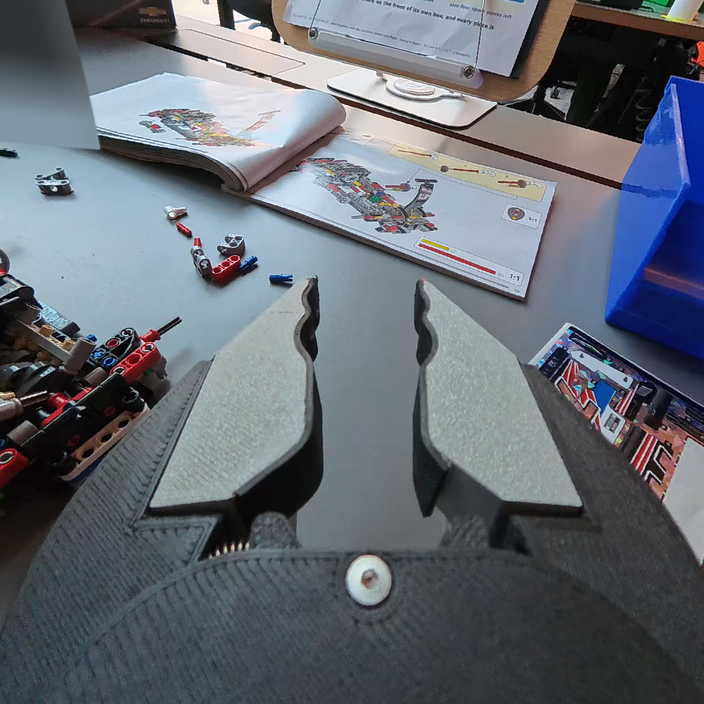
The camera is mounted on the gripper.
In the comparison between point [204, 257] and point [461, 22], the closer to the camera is point [204, 257].
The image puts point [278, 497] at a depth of 71 mm.
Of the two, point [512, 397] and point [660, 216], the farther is point [660, 216].
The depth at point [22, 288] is 178 mm.
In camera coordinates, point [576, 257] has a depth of 309 mm.
